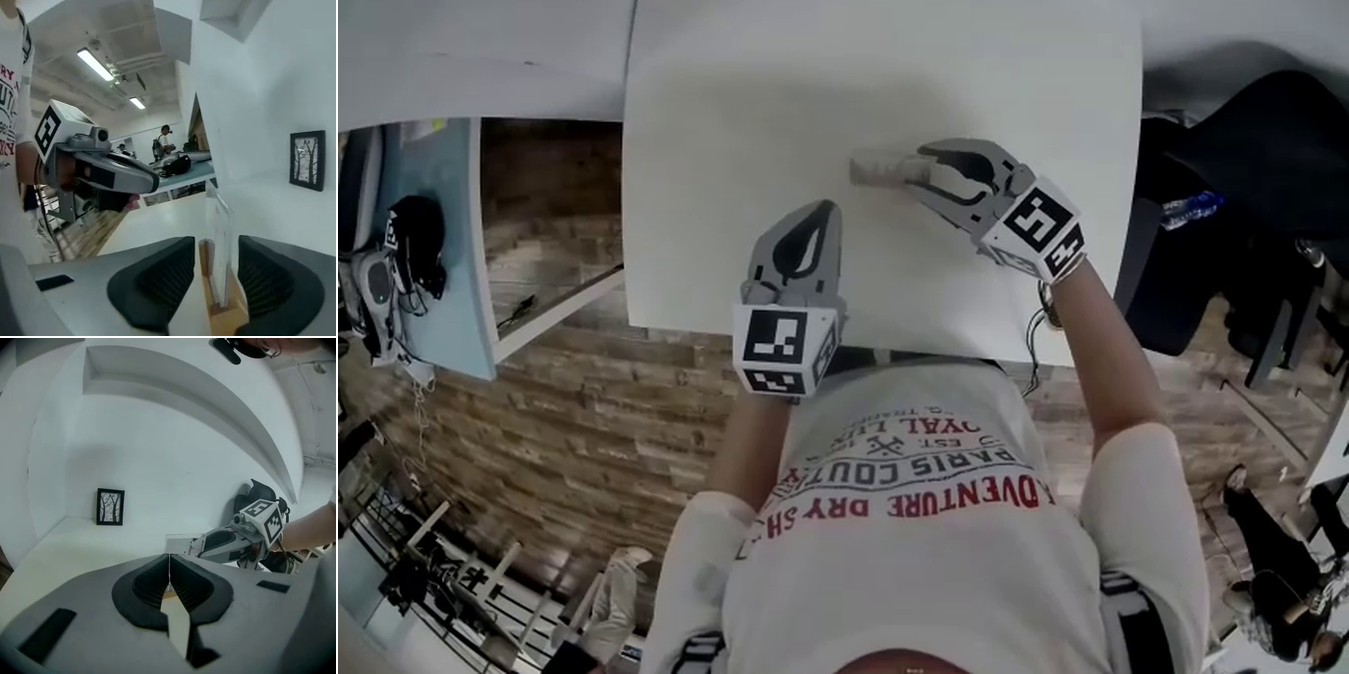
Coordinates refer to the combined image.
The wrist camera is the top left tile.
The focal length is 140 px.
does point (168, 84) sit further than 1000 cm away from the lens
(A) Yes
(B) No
(B)
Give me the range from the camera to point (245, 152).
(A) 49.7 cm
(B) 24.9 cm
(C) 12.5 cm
(A)
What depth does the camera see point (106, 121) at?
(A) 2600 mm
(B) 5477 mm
(B)
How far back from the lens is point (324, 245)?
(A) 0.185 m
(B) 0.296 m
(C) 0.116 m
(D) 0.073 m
(C)
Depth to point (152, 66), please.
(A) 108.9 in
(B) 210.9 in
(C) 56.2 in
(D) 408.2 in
(A)
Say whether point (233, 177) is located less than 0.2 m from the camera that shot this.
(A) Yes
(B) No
(B)
